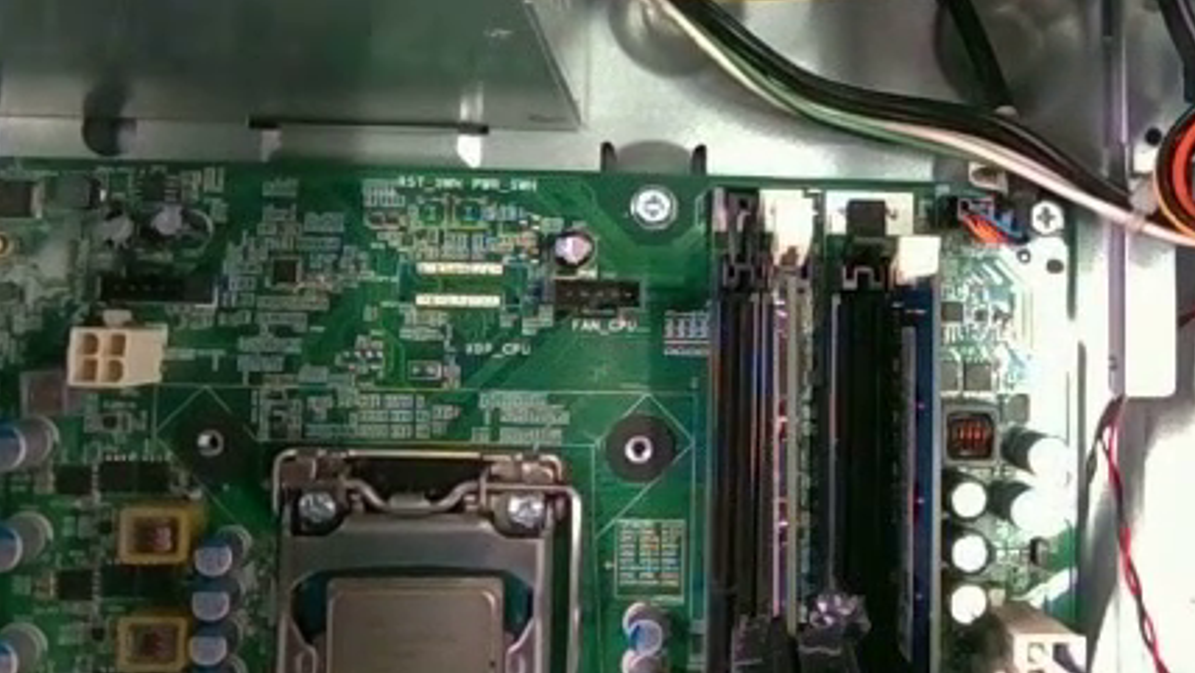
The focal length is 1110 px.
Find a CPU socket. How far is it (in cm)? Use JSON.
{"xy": [428, 654], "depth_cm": 18.9}
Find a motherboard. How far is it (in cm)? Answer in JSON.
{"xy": [277, 492], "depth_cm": 19.2}
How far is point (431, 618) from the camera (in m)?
0.189
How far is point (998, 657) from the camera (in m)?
0.184
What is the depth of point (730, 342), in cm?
19.9
